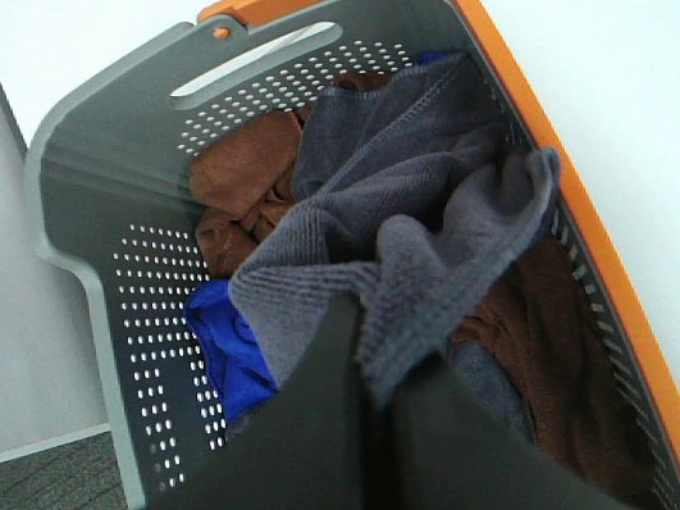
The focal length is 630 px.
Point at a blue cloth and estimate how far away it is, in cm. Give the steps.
Pixel: (226, 342)
Endpoints: (201, 283), (253, 406)
Span in pixels = √((253 - 201)² + (406 - 283)²) = 134 px
True span ≈ 8.9 cm
Depth = focal length × true span / span in pixels = 630 × 8.9 / 134 = 41.8 cm
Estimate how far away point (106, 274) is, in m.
0.373
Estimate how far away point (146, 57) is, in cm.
33.4
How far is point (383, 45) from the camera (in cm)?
39.6
